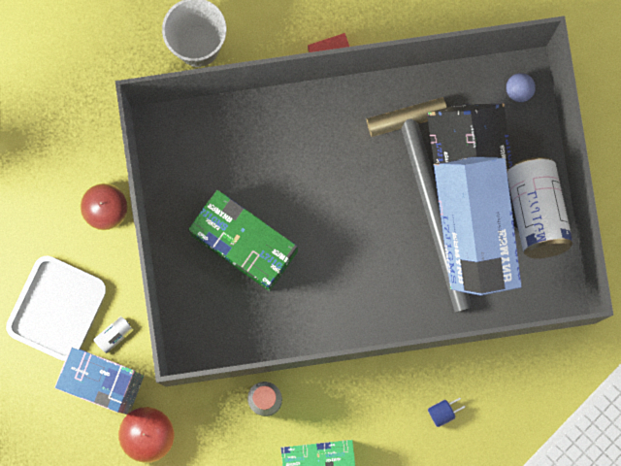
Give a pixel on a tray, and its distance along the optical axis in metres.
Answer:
(56, 308), 2.837 metres

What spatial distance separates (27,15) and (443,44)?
23.37 inches

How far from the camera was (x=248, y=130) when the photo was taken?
2.87 metres

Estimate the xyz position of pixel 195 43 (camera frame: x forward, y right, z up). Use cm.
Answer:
(287.7, -16.1, 26.6)

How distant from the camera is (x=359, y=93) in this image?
2.87 meters

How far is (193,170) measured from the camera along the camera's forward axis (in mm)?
2859

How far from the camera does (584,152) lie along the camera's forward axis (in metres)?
2.69

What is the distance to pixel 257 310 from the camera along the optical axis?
283.7cm

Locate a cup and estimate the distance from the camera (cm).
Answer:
[194, 31], 287.9 cm

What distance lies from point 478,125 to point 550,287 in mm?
268

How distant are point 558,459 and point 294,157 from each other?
1.811 feet

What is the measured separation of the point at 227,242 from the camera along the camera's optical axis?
276.3cm

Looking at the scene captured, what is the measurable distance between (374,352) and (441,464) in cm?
20.2

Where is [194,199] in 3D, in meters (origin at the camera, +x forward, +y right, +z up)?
(2.854, -0.161, 0.047)

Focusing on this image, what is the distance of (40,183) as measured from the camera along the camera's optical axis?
285.9 cm

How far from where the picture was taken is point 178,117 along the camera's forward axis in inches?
112.86
